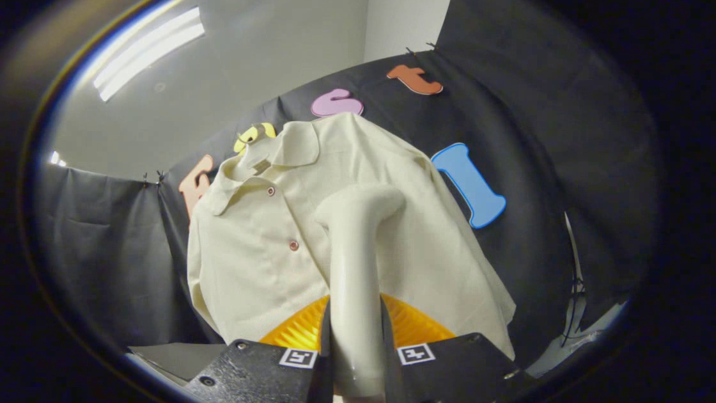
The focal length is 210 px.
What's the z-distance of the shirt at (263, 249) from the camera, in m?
0.265 m
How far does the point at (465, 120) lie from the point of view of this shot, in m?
0.676 m
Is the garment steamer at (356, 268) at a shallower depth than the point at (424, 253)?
yes
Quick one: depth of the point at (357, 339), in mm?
85 mm
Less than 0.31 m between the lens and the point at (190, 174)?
no
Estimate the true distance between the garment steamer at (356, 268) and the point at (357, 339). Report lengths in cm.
5.1 cm
